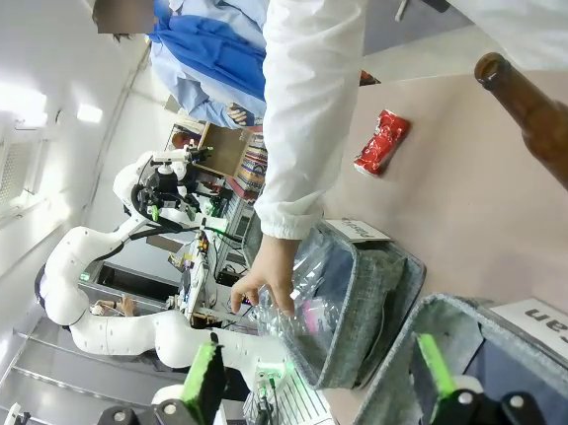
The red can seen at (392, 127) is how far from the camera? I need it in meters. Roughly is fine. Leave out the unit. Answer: 0.59
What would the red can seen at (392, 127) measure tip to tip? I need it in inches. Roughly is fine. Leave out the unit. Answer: 5
